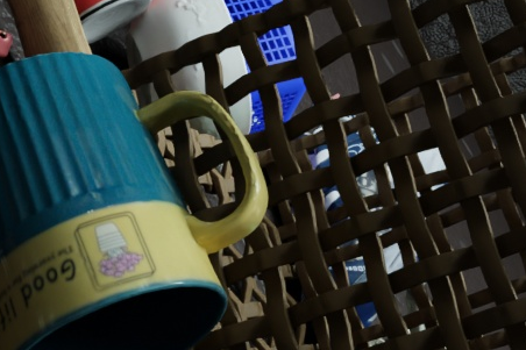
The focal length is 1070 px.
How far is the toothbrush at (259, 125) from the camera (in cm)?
77.6
